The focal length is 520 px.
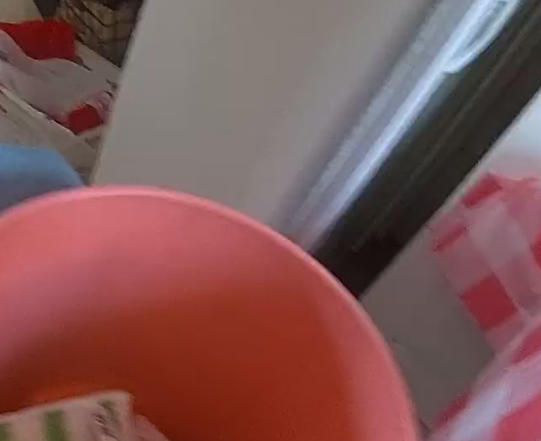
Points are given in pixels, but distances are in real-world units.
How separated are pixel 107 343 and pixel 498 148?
19.18 inches

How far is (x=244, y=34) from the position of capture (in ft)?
1.190

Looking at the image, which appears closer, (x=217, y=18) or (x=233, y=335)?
(x=233, y=335)

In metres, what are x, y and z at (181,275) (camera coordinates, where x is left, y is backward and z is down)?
(0.045, -0.256, 0.027)

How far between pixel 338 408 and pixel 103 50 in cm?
97.4

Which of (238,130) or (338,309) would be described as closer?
(338,309)

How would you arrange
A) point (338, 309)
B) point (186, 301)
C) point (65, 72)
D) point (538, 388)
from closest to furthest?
point (338, 309) < point (186, 301) < point (538, 388) < point (65, 72)

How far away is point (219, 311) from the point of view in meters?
0.267

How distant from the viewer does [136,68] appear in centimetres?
45.5

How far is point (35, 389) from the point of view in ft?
0.871

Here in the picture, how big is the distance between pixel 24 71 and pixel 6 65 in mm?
53

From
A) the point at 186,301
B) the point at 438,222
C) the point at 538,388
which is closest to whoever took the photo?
the point at 186,301

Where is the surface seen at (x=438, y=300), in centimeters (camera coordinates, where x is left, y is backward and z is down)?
(-22.0, -64.0, 9.4)

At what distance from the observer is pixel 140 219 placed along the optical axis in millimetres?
233

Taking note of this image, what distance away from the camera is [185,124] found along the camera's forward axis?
0.428 meters

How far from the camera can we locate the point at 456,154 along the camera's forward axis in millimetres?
858

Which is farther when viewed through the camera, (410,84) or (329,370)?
(410,84)

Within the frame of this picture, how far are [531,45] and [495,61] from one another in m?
0.087

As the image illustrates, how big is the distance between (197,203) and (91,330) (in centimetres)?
9.5

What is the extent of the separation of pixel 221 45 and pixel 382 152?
152 mm

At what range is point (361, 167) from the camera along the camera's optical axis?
1.058 ft

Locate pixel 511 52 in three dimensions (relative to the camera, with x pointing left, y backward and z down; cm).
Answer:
(-33.9, -64.9, -25.0)

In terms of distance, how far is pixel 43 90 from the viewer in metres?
0.848
